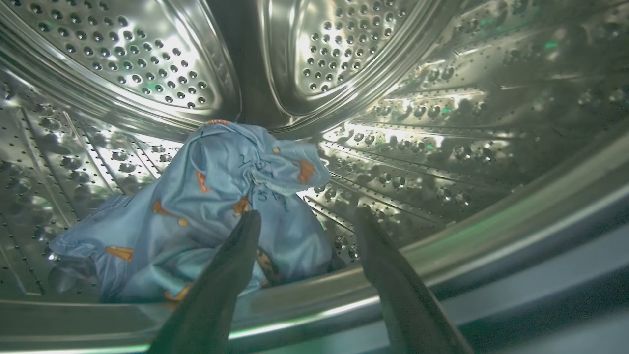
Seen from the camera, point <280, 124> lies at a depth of 0.34 meters.
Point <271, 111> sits 0.33 meters from the camera.
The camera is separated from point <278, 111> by 0.33 meters.
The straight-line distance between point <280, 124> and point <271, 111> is 0.02 meters.
